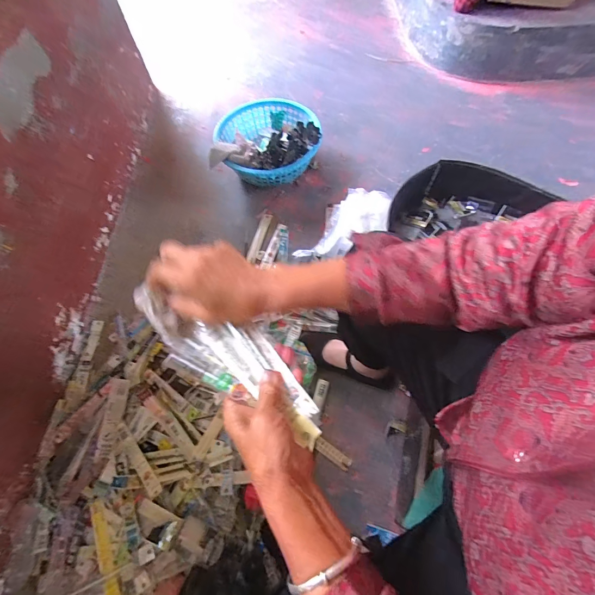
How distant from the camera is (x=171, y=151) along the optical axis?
46.06 inches

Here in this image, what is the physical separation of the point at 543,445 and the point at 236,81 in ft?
5.06

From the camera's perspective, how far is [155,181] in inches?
43.69

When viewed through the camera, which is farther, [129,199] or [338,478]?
[129,199]

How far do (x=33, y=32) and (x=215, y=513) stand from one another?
3.612 feet

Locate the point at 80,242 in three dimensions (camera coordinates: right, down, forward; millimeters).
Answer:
(-583, -149, 862)

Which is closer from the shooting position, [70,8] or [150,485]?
[150,485]

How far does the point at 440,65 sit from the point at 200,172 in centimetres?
103.8

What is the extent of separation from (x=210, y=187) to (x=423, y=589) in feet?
3.61

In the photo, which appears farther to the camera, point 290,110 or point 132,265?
point 290,110

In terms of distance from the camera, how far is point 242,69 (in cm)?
133.2

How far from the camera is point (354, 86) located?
1278mm

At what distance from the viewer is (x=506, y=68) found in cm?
120.3

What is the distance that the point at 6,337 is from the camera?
2.122 ft

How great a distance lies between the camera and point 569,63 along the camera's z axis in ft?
3.92

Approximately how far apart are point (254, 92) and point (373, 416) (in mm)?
1251

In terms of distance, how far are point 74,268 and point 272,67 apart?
112.4 centimetres

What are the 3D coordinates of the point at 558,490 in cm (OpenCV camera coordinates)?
(15.0, 11.1, 18.4)

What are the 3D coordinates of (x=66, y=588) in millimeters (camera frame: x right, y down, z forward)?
(-445, 559, 616)

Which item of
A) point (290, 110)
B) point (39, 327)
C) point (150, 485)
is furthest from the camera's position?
point (290, 110)

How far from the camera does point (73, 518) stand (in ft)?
2.15

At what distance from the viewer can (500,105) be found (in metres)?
1.19

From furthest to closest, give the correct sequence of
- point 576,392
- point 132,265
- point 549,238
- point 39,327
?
1. point 132,265
2. point 39,327
3. point 549,238
4. point 576,392
